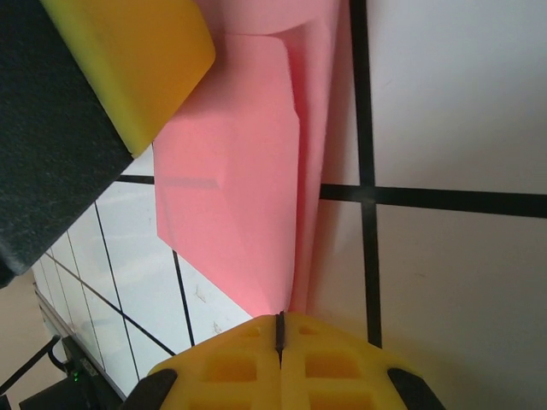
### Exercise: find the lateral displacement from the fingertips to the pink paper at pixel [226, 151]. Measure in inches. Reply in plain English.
The sideways correction needed to align the end effector with the pink paper at pixel [226, 151] is 0.7 in to the left.

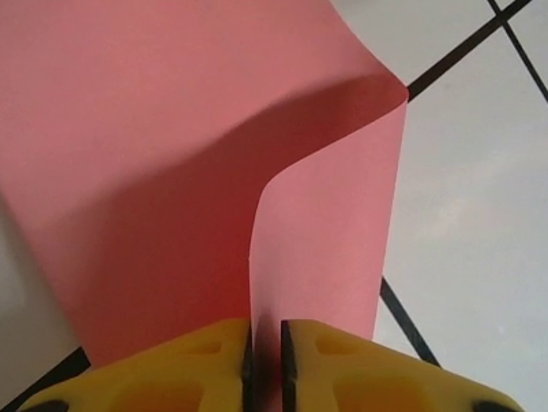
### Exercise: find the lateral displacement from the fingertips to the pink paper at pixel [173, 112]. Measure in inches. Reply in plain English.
The sideways correction needed to align the end effector with the pink paper at pixel [173, 112] is 0.8 in to the left.

